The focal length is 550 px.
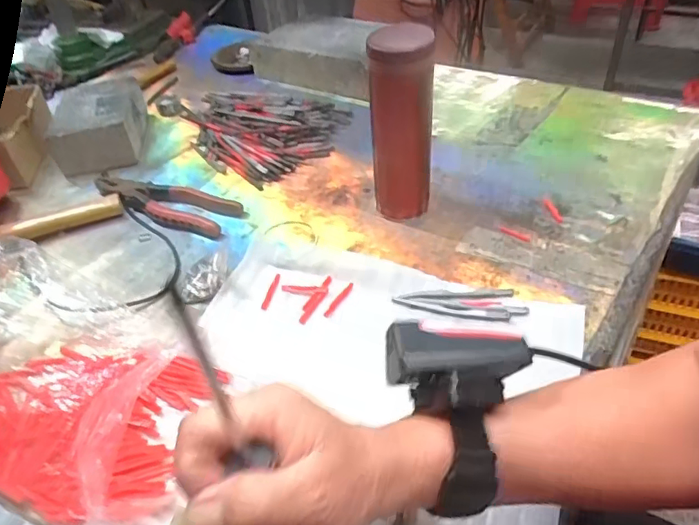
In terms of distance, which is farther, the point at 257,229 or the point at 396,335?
the point at 257,229

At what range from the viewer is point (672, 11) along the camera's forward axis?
90.33 inches

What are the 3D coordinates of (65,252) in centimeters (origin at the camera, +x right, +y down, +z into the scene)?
(-30.4, -1.1, 58.8)

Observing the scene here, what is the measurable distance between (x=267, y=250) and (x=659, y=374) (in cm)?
37.6

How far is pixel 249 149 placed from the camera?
700 mm

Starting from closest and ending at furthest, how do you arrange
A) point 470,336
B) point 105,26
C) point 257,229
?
point 470,336 < point 257,229 < point 105,26

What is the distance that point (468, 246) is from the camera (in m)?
0.55

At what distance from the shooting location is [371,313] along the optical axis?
489 millimetres

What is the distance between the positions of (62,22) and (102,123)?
462mm

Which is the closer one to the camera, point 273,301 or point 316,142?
point 273,301

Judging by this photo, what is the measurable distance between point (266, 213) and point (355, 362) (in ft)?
0.74

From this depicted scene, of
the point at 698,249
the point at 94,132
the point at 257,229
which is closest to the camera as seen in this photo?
the point at 257,229

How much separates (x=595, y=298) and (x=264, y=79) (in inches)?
25.24

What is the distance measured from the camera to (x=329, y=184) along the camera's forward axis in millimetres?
648

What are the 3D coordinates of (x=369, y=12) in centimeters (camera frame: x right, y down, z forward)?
(5.4, -66.6, 145.8)

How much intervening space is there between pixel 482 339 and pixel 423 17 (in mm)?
1406

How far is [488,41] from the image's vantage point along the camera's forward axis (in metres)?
2.25

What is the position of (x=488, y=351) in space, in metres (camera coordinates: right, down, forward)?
(0.071, 0.046, 0.280)

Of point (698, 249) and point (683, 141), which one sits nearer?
point (683, 141)

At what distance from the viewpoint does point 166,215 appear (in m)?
0.61

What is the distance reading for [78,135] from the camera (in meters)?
0.69

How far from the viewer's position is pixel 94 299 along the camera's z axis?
535 mm

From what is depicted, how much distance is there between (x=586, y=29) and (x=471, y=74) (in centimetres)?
190.6
